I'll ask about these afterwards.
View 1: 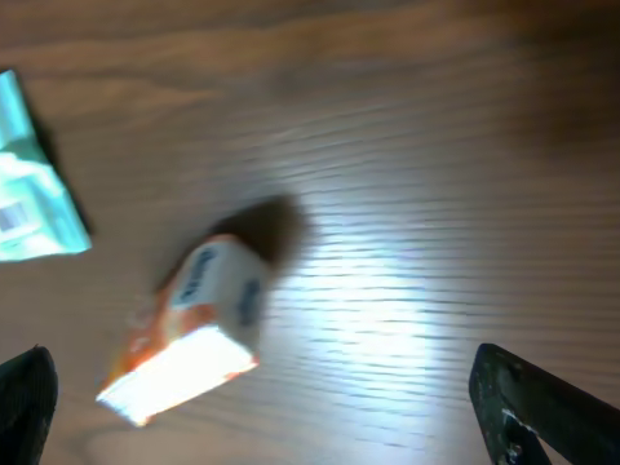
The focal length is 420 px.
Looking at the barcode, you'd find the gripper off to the right in this shot.
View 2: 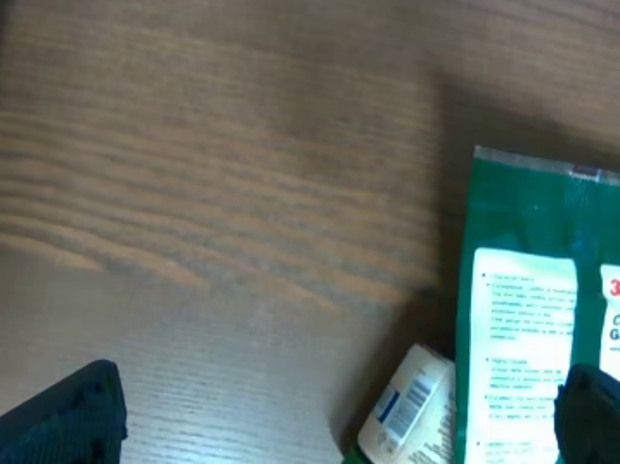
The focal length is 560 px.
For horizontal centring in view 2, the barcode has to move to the left.
